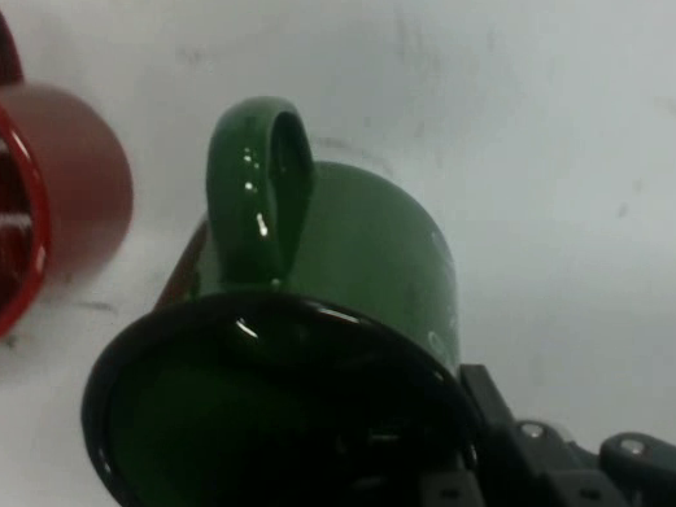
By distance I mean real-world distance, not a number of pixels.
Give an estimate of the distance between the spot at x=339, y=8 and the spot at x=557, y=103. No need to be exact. 9 cm
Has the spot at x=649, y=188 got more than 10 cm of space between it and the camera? yes
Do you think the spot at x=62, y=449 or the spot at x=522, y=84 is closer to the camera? the spot at x=522, y=84
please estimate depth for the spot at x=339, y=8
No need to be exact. 30 cm
